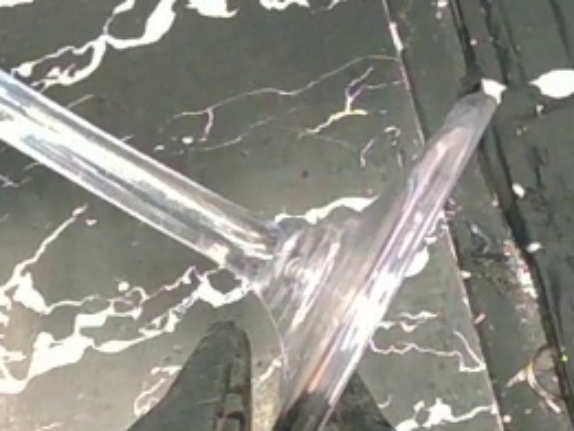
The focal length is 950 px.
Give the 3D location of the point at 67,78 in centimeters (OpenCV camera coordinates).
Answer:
(-10.6, -6.6, 46.1)

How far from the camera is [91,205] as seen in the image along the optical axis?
0.439 meters

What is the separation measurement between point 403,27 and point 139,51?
126 millimetres

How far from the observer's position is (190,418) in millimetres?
105

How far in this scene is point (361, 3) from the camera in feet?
1.461

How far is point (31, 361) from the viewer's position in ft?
1.388

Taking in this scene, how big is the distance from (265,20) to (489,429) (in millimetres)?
212

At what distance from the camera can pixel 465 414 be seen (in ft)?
1.261

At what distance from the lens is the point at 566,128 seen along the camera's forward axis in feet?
1.357

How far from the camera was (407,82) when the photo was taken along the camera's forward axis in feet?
1.412

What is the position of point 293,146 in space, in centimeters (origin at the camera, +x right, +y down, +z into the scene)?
(0.3, -3.1, 43.1)

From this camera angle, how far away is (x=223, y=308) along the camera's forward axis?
0.415m

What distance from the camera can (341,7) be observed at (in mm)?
446

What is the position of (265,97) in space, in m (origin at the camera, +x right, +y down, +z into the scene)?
(-0.010, -0.054, 0.440)
